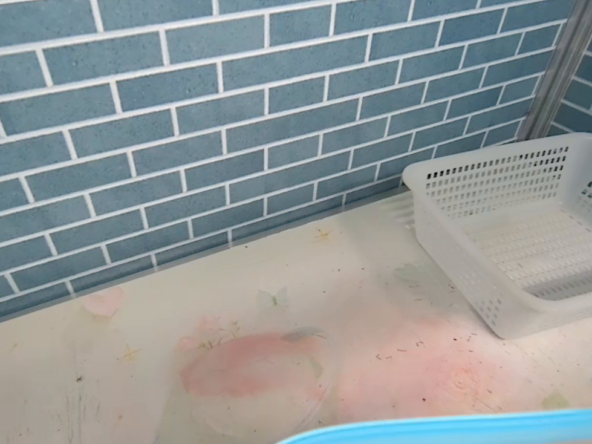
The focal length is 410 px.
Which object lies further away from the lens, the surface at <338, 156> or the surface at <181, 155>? surface at <338, 156>
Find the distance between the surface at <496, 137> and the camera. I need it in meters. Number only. 0.858
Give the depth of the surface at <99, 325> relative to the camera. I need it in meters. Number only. 0.496
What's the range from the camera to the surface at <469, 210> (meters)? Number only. 0.674
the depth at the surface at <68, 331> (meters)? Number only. 0.485
